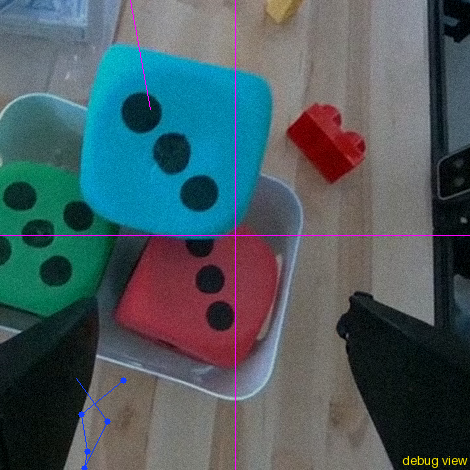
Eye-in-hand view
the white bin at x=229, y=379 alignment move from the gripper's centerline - right by 1 inch, down by 5 inches
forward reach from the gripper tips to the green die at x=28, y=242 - 5 inches
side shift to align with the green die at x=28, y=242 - left by 4 inches
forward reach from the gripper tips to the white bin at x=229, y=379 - 5 inches
